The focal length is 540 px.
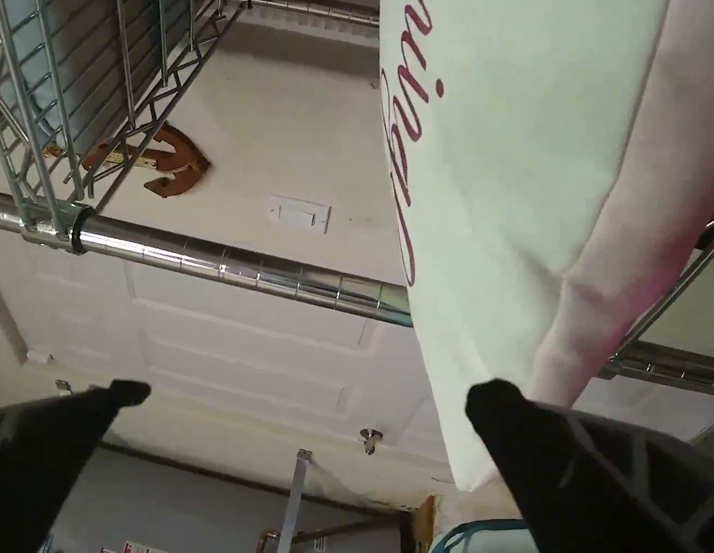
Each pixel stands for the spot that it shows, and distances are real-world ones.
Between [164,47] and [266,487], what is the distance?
1.93 metres

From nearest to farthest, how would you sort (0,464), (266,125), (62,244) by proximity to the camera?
(0,464) → (62,244) → (266,125)

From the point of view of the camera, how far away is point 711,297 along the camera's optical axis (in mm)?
1042

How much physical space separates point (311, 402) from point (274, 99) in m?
1.02

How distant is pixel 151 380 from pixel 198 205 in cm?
87.6

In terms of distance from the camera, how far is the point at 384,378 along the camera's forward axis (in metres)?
1.44

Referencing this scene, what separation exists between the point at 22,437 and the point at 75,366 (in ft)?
6.06

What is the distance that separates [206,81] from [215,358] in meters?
0.90

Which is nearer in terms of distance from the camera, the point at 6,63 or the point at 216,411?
the point at 6,63

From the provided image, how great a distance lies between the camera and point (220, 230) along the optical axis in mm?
1055

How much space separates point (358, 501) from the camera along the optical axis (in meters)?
2.01

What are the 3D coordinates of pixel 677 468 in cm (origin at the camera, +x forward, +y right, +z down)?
(7.9, 4.9, 2.9)

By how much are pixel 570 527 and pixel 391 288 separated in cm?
25.7

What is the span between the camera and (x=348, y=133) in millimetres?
853

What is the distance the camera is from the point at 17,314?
4.873 feet

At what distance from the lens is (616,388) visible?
1.33m

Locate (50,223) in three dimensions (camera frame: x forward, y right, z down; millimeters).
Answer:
(331, -205, -35)

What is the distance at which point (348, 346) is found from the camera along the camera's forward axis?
53.55 inches

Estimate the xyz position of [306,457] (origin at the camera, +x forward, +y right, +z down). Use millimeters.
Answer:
(1776, -159, 608)

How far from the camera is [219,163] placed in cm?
92.7

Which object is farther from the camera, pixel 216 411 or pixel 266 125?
pixel 216 411

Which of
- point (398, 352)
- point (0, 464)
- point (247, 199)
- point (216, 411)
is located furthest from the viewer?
point (216, 411)
